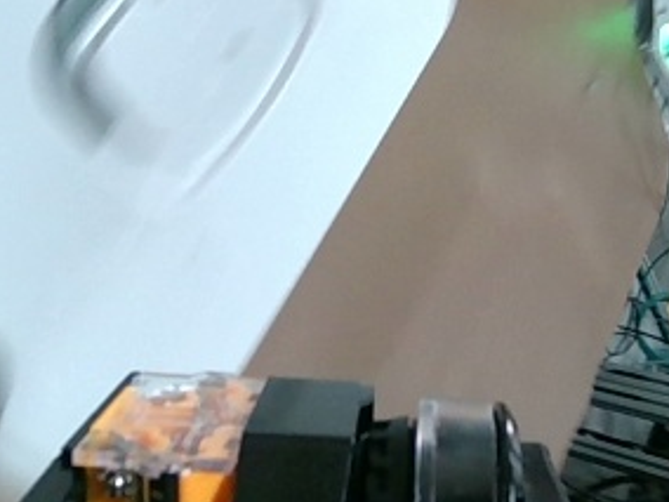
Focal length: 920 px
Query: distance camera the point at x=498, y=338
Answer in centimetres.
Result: 85.2 cm.
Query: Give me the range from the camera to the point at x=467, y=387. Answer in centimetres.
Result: 81.8 cm.
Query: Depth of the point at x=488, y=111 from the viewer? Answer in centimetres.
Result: 79.1 cm.
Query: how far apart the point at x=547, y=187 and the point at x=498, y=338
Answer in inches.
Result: 6.2 in.
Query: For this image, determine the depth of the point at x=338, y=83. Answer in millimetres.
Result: 401 mm.
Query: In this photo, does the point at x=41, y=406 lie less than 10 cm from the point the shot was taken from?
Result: No.
